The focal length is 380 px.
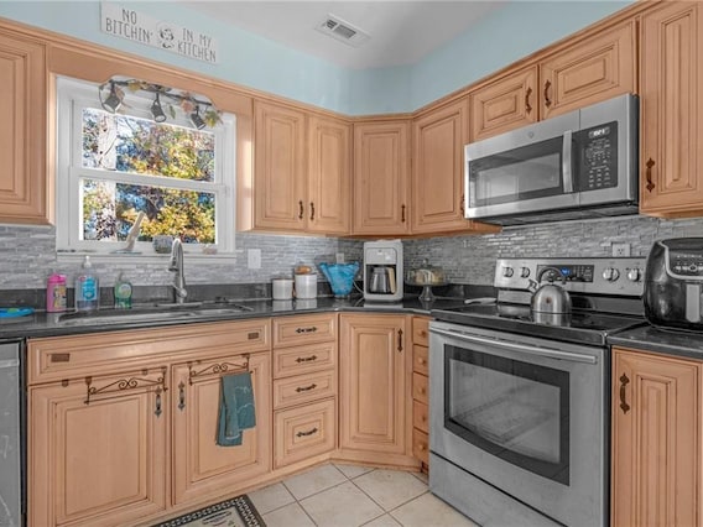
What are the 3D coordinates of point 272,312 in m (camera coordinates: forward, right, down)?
(2.04, -0.42, 0.26)

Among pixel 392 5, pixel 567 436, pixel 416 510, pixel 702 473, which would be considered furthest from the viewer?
pixel 392 5

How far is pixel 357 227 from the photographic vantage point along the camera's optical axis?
279cm

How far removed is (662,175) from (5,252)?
3014 mm

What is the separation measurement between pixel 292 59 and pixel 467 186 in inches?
60.4

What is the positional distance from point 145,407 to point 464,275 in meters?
2.04

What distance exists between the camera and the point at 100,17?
6.66 feet

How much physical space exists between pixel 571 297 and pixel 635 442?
82cm

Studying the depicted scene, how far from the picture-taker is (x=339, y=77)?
9.38ft

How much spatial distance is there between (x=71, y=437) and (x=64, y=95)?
1763mm

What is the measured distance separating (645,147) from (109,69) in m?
2.62

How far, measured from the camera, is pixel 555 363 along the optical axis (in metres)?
1.46

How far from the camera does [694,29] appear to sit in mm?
1438

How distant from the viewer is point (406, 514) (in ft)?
5.96

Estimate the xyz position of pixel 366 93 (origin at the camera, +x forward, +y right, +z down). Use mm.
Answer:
(2876, 119, -1294)

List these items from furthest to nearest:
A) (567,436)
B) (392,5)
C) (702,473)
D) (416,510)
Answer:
(392,5)
(416,510)
(567,436)
(702,473)

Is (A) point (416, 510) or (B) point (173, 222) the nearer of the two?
(A) point (416, 510)

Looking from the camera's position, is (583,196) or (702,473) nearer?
(702,473)

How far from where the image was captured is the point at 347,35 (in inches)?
99.0

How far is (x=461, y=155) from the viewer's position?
2353 millimetres

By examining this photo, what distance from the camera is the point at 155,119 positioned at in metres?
2.28

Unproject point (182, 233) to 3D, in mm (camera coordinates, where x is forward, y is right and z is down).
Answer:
(2457, -1092, -196)
